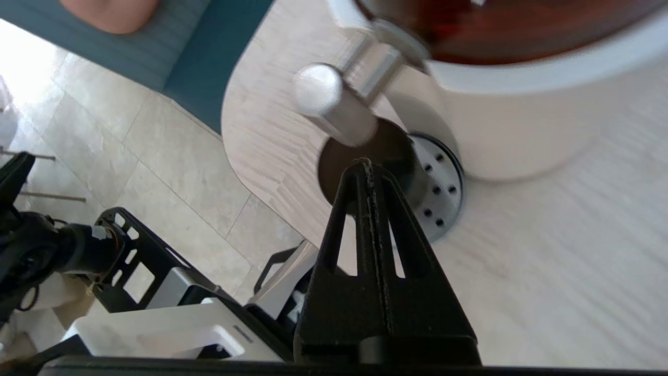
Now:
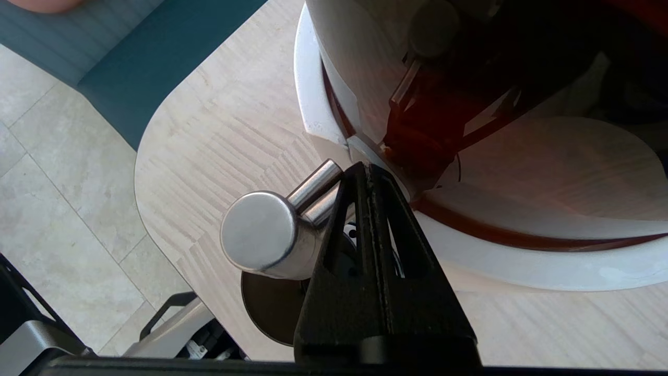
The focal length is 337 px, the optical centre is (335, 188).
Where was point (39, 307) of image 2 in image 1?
[179, 260]
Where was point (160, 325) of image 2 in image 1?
[267, 280]
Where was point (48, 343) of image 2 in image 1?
[190, 282]
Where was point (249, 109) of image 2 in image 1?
[303, 62]
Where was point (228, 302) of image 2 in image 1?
[315, 227]
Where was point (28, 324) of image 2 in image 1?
[173, 270]
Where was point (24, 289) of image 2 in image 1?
[166, 248]
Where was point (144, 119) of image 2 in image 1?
[220, 105]
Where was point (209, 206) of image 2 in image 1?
[286, 152]
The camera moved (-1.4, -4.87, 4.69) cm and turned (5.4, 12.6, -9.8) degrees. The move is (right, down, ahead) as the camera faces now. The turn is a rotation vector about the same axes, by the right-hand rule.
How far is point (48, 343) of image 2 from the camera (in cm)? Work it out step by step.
Match in image 1: (190, 282)
Lens distortion: small
With the camera's turn undone = (190, 282) rotated by (-5.4, -12.6, 9.8) degrees = (65, 295)
Shift in y = 295 - 343 = -48 px
Pixels from centre = 295 - 188 = 107 px
Depth = (focal length × move down - pixels from centre × move ahead) / shift = (337 × (-4.87) - 107 × 4.69) / (-48) = (-1641.19 - 501.83) / (-48) = -2143.02 / (-48) = 44.6 cm
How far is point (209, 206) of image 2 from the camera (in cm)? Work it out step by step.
Match in image 1: (286, 152)
Lens distortion: small
With the camera's turn undone = (286, 152) rotated by (-5.4, -12.6, 9.8) degrees = (212, 168)
Shift in y = 168 - 206 = -38 px
Pixels from centre = 168 - 188 = -20 px
Depth = (focal length × move down - pixels from centre × move ahead) / shift = (337 × (-4.87) - (-20) × 4.69) / (-38) = (-1641.19 - (-93.8)) / (-38) = -1547.39 / (-38) = 40.7 cm
